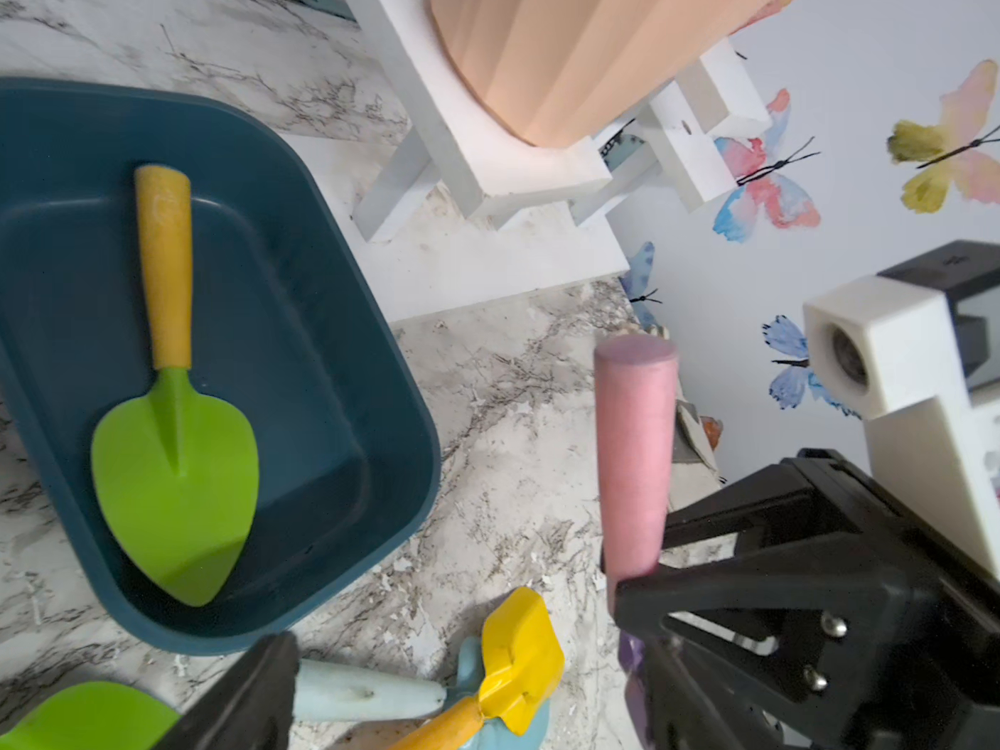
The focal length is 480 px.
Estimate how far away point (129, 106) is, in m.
0.231
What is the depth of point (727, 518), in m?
0.173
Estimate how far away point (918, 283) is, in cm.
11.6
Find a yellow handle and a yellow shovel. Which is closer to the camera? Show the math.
Yellow handle: at (160, 185), depth ≈ 25.0 cm
Yellow shovel: at (520, 647), depth ≈ 31.1 cm
Depths: 25.0 < 31.1
Closer to the camera: yellow handle
